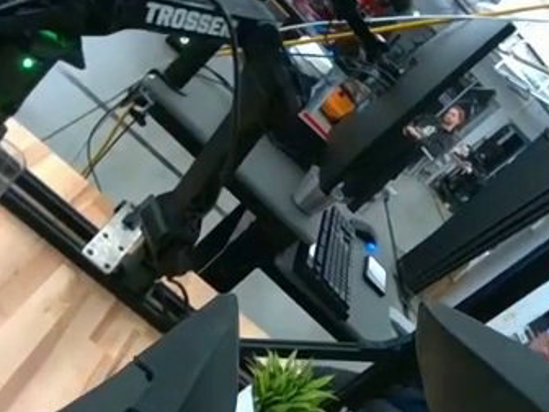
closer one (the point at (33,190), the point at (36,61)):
The point at (36,61).
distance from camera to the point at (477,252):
411.0 cm.
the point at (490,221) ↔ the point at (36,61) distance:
409.6 cm.
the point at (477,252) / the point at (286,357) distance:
372.4 cm.
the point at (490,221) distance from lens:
407.7 cm.
